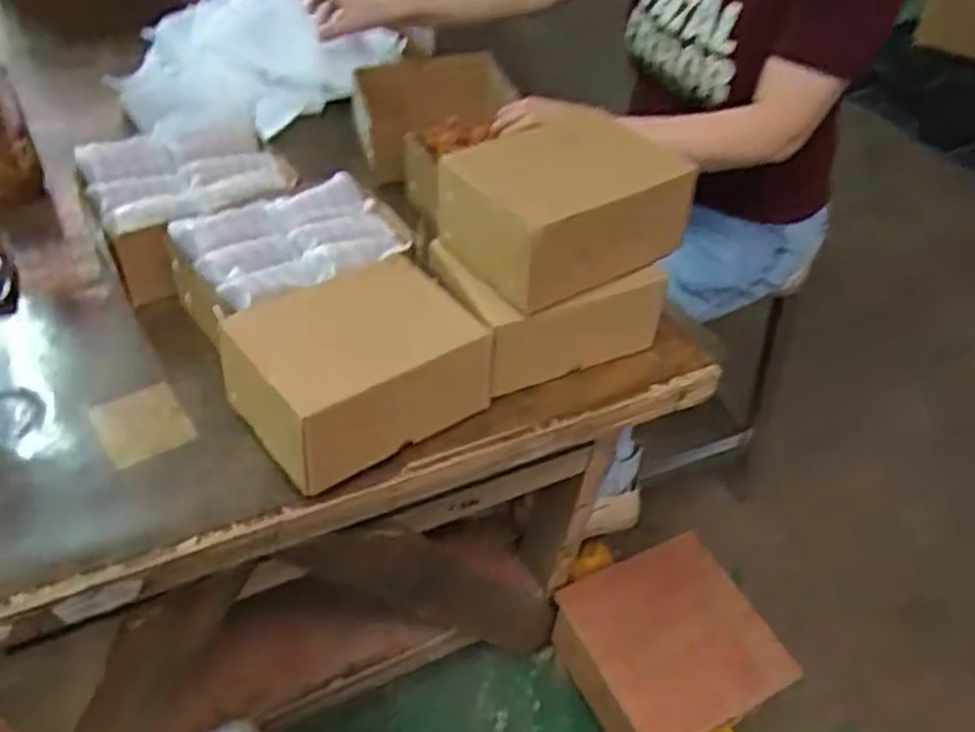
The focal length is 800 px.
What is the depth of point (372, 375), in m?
0.686
